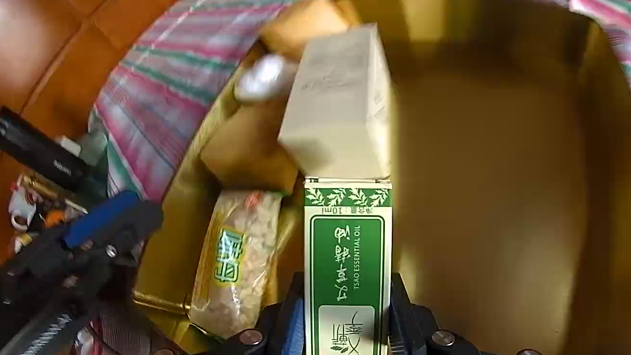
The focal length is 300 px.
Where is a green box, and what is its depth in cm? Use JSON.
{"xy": [347, 276], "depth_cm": 10.1}
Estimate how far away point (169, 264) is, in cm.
17.1
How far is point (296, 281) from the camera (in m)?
0.107
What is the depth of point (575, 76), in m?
0.167
